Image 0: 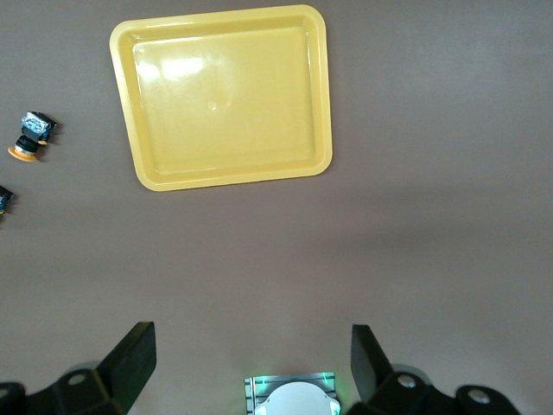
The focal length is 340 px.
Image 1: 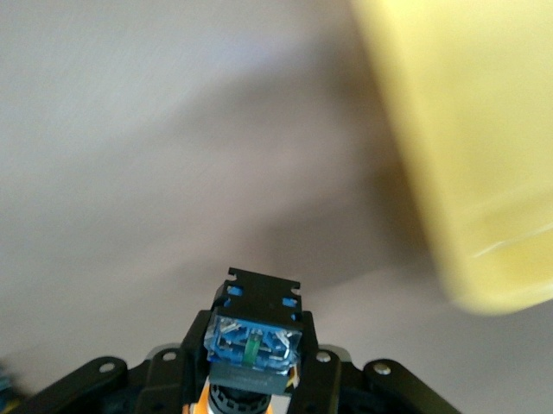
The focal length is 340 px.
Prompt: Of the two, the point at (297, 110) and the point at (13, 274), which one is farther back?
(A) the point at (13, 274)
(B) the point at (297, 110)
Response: A

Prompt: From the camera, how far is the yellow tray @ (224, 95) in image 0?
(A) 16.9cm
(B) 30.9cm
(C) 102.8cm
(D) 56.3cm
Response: D

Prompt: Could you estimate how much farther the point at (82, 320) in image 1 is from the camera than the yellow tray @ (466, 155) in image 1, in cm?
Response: 3.3cm

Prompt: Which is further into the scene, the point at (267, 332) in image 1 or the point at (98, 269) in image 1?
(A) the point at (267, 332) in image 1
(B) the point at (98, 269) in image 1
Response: B

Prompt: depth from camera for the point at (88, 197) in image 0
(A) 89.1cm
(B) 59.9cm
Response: B

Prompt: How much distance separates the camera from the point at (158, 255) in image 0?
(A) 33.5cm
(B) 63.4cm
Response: B

